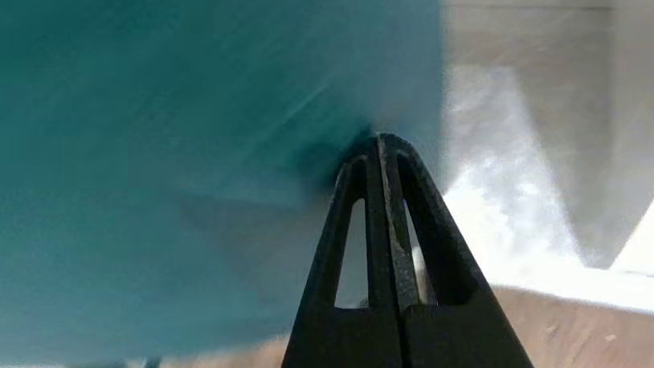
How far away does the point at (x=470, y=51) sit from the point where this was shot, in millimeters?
about 1017 millimeters
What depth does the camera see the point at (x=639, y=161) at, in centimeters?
about 58.7 centimeters
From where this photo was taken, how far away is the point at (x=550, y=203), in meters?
about 0.818 meters
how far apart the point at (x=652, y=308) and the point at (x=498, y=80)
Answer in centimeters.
about 46.3 centimeters
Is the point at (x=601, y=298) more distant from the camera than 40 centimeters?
yes
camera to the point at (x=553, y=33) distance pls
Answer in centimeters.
about 99.1 centimeters
